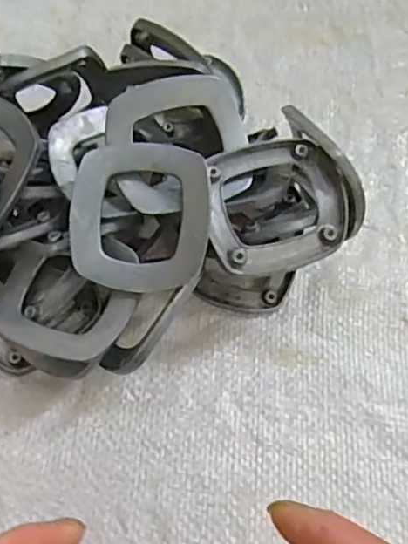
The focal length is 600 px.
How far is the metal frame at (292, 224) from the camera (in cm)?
25.5
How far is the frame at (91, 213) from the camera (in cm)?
24.8
